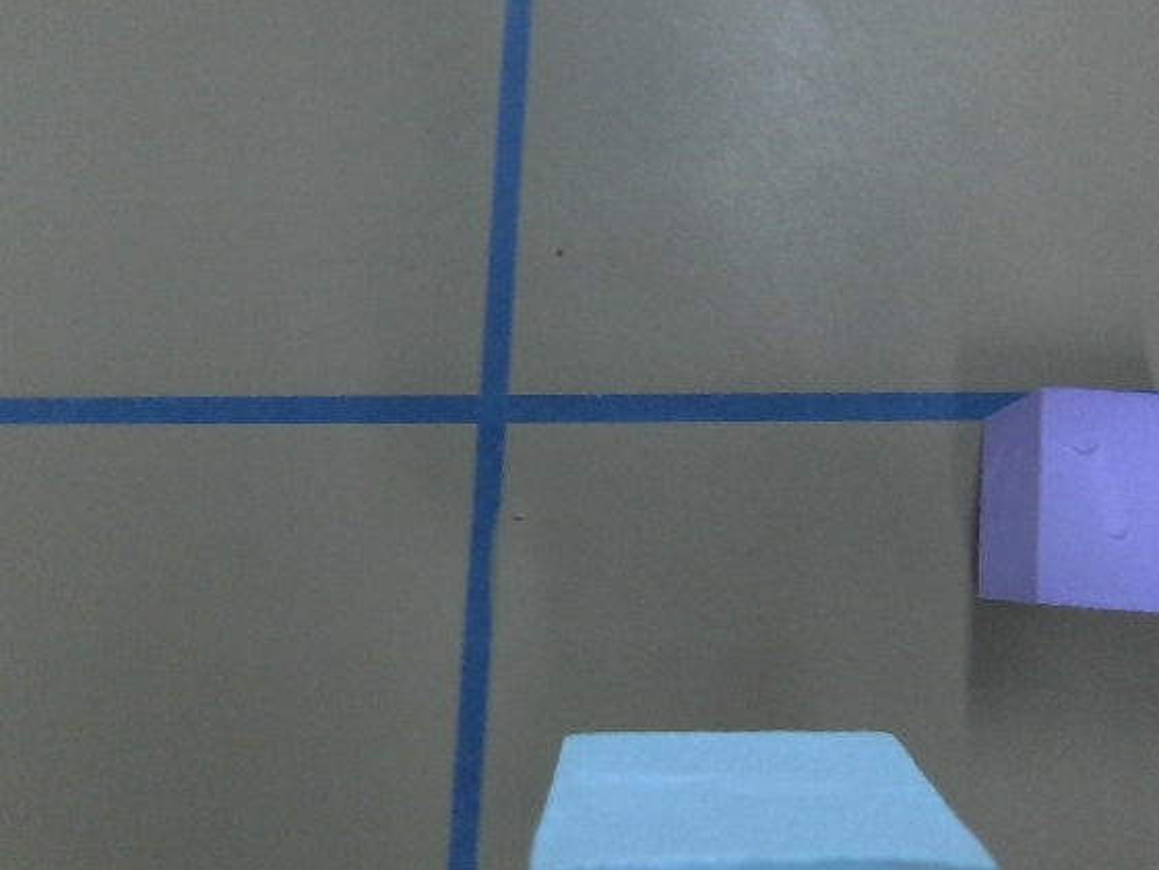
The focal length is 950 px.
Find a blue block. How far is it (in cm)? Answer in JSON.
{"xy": [773, 825], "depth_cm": 13.6}
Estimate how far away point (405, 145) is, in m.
0.351
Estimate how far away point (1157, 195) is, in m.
0.332
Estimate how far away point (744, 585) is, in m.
0.318
